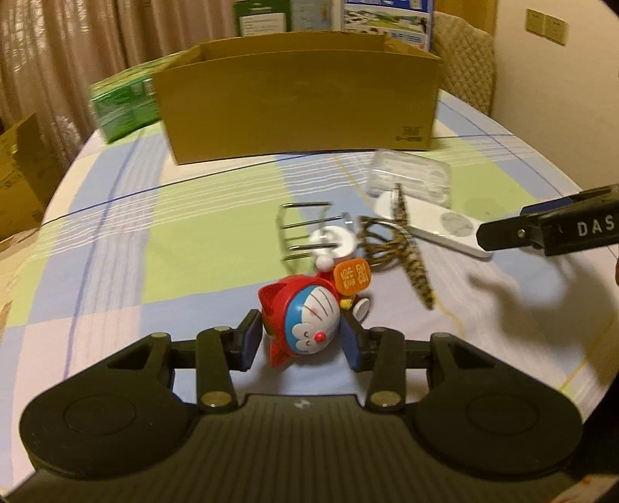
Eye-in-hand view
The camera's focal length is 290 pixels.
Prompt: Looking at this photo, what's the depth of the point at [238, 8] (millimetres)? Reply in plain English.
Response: The estimated depth of the point at [238, 8] from the camera is 411 millimetres.

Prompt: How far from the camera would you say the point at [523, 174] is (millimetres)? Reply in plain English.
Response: The distance between the lens and the point at [523, 174] is 313 millimetres.

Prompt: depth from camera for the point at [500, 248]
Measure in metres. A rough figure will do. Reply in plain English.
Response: In this image, the depth of the point at [500, 248] is roughly 0.15 metres.

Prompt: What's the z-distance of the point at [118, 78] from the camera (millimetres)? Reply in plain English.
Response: From the lens, the point at [118, 78] is about 429 millimetres away.

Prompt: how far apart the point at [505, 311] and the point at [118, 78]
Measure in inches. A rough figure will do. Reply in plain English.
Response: The point at [118, 78] lies at a distance from the point at [505, 311] of about 28 inches.

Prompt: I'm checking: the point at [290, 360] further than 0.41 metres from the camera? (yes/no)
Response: No.

